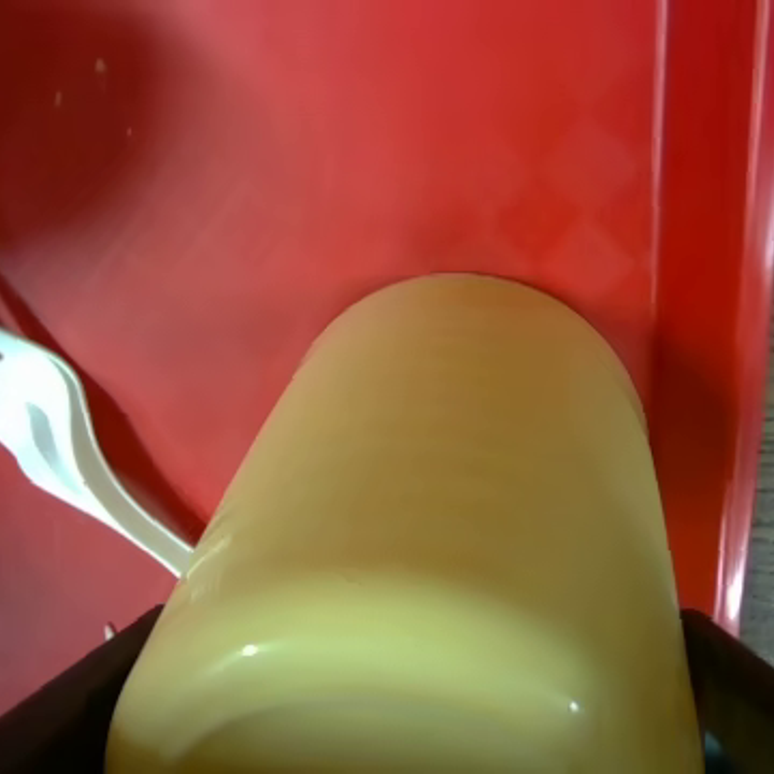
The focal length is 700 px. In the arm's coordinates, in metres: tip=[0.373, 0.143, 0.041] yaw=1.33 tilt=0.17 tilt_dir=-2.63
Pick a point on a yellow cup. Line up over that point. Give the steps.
Yellow cup: pixel (431, 517)
Where the gripper would land: (453, 484)
Offset right in the image ≈ 0.003 m
Offset up in the image ≈ 0.029 m (measured parallel to the ground, though from here the point appears below the landing spot)
Image right, in the arm's axes = (cos(yaw), sin(yaw)) = (cos(1.33), sin(1.33)) = (0.238, 0.971)
Image up, in the arm's axes = (-sin(yaw), cos(yaw)) = (-0.971, 0.238)
Move = offset right × image right + offset up × image up = 0.003 × (0.238, 0.971) + 0.029 × (-0.971, 0.238) = (-0.027, 0.010) m
New position = tip + move = (0.373, 0.143) + (-0.027, 0.010) = (0.346, 0.153) m
Length of the move = √((-0.027)² + 0.010²) = 0.029 m
Already lined up (within 0.02 m)? 0.029 ≥ 0.02, so no
